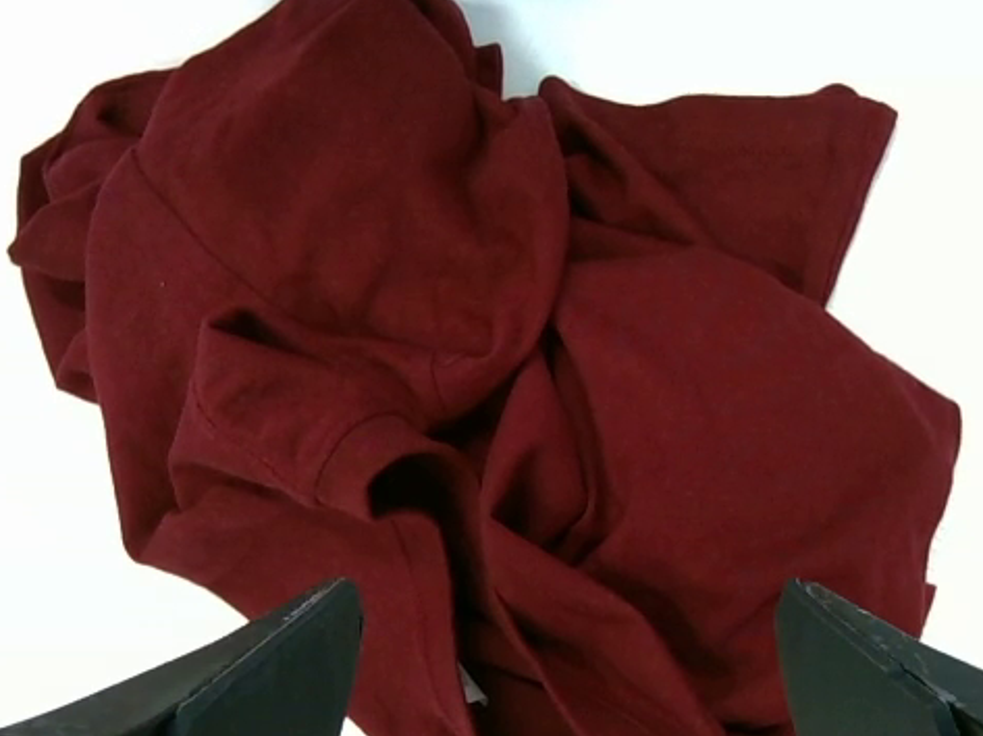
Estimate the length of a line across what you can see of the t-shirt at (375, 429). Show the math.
True size ~ 33.1 cm
Edges: (44, 350), (925, 562)
Size in pixels = sqrt((925 - 44)**2 + (562 - 350)**2) = 906 px
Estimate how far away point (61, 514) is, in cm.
34.2
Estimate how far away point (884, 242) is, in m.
0.297
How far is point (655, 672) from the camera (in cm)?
25.3
